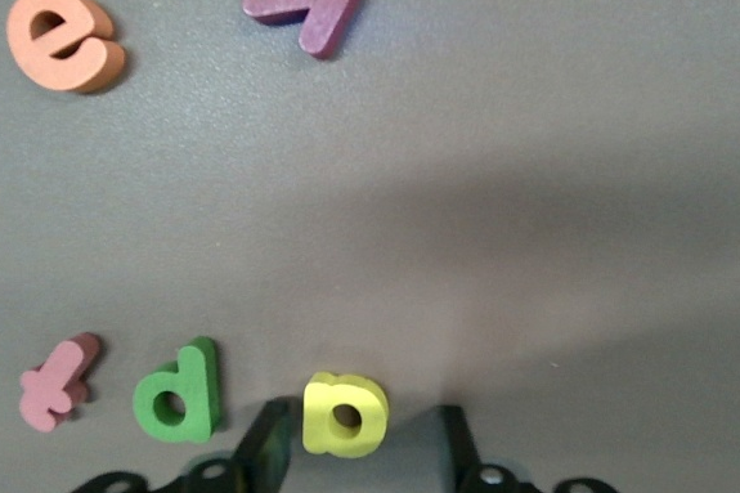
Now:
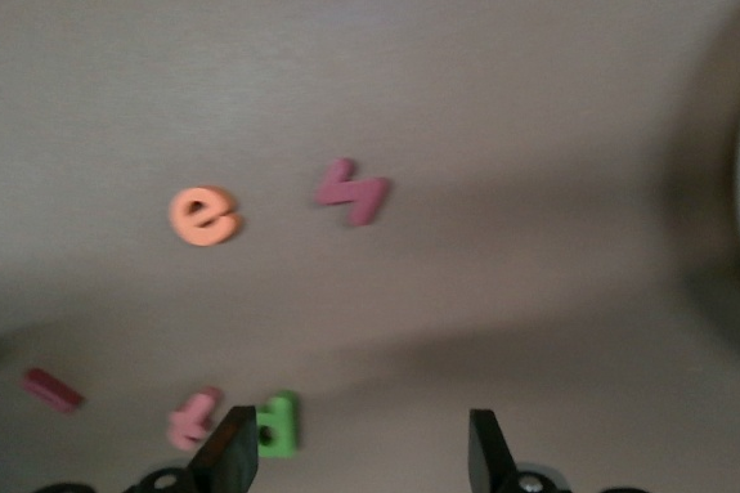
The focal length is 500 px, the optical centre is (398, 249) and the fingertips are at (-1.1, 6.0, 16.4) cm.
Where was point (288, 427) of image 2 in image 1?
[204, 395]
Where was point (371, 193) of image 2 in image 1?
out of view
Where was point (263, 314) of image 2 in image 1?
[162, 211]
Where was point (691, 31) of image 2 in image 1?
out of view
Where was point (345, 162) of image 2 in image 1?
out of view
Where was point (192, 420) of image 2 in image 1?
[59, 384]
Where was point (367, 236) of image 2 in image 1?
[327, 75]
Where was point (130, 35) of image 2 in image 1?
out of view
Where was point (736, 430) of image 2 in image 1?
out of view
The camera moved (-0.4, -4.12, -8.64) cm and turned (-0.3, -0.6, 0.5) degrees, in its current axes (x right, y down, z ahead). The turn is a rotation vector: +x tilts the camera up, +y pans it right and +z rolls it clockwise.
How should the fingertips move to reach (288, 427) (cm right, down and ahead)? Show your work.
In image 1: (204, 395)
Lens distortion: small
Corrected for the turn = (204, 395) rotated by (0.3, 0.6, -0.5) degrees = (212, 393)
Shift in x = 212 − 288 = -76 px
Pixels from centre = 212 − 398 = -186 px
Depth = (focal length × move right − pixels from centre × move ahead) / shift = (500 × (-0.4) − (-186) × (-8.64)) / (-76) = (-200 − 1607.04) / (-76) = -1807.04 / (-76) = 23.8 cm
Right of the camera = (x − centre x) × depth / focal length = (288 − 398) × 23.8 / 500 = -5.2 cm
Down from the camera = (y − centre y) × depth / focal length = (427 − 249) × 23.8 / 500 = 8.5 cm
Offset = (right, down, depth) − fingertips = (-5.2, 8.5, 23.8) − (-1.1, 6.0, 16.4) = (-4.1, 2.5, 7.4) cm
Between the fingers? no
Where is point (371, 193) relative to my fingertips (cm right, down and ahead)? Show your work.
In image 1: out of view, so can't triangulate
Estimated depth ≈ 20.5 cm
Right of the camera = (x − centre x) × depth / focal length = (371 − 398) × 20.5 / 500 = -1.1 cm
Down from the camera = (y − centre y) × depth / focal length = (193 − 249) × 20.5 / 500 = -2.3 cm
Offset = (right, down, depth) − fingertips = (-1.1, -2.3, 20.5) − (-1.1, 6.0, 16.4) = (0.0, -8.3, 4.1) cm
Between the fingers? no
